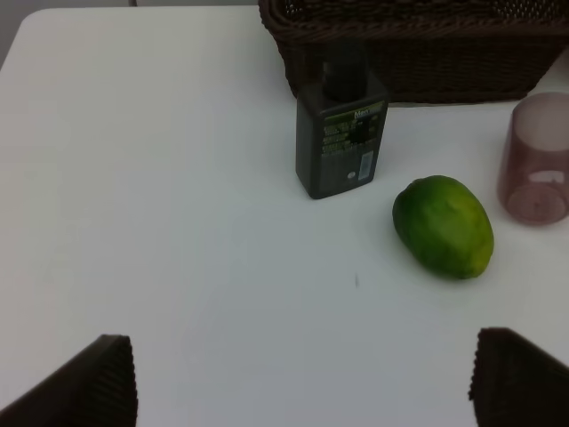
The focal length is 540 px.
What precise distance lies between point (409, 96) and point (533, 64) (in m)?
0.095

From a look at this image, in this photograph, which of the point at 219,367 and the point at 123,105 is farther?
the point at 123,105

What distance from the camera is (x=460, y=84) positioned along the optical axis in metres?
0.442

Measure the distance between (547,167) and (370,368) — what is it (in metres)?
0.168

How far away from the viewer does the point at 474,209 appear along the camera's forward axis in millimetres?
333

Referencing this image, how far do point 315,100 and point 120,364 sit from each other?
0.259 m

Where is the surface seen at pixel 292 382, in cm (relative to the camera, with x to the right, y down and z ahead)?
(0.5, 9.9, 31.3)

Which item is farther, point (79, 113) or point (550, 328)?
point (79, 113)

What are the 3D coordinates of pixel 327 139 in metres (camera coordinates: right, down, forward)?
(0.029, -0.045, 0.347)

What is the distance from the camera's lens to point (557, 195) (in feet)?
1.162

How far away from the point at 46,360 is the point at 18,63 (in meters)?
0.320

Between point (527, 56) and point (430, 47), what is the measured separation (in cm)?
7.6

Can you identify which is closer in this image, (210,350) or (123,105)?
(210,350)

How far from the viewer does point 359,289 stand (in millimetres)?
352

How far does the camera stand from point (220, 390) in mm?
311

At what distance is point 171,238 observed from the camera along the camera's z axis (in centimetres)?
38.2

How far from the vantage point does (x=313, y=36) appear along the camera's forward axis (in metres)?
0.381

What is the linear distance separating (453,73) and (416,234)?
0.161 metres

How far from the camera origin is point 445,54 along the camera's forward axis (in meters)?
0.412

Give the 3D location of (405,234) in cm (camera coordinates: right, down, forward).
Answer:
(7.9, 1.6, 34.7)

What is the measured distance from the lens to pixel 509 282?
0.355 m
